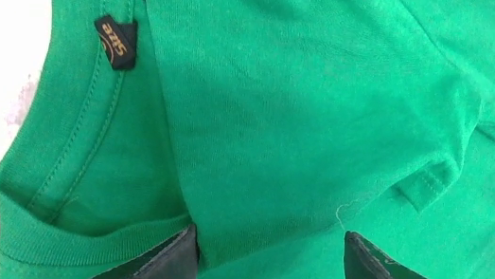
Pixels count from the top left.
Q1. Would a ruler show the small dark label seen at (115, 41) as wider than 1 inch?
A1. no

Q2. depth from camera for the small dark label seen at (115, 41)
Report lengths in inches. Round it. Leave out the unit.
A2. 5

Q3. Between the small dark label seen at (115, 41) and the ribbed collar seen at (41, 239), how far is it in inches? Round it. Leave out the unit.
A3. 3

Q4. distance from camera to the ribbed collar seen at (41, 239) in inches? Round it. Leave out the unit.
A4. 5

